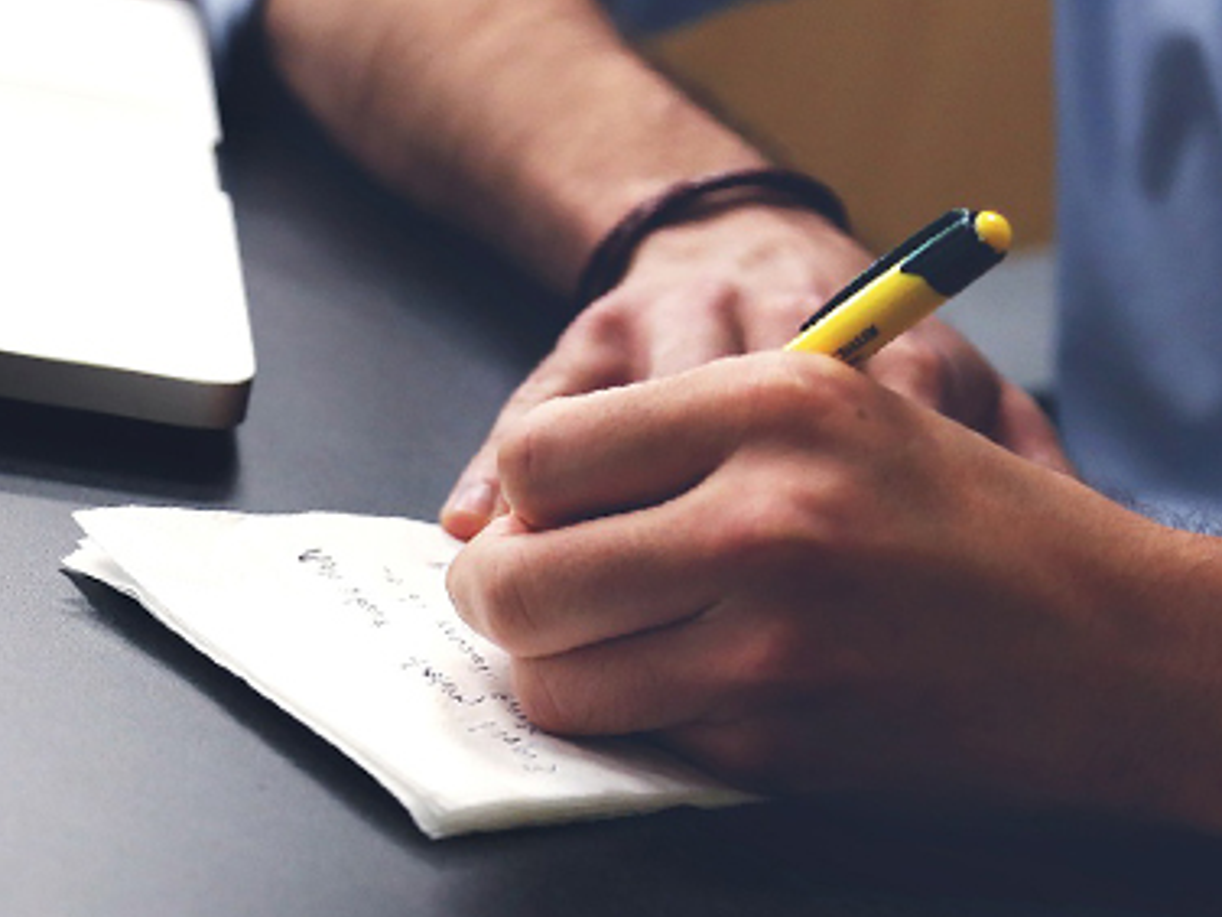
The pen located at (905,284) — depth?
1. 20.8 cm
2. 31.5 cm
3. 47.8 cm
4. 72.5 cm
3.
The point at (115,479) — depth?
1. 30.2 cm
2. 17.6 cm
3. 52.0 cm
3.
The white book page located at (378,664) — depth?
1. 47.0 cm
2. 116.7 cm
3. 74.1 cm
1.
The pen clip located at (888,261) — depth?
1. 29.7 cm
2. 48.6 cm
2.
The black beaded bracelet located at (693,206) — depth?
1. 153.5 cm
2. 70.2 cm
2.
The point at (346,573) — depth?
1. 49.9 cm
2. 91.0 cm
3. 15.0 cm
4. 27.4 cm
1.
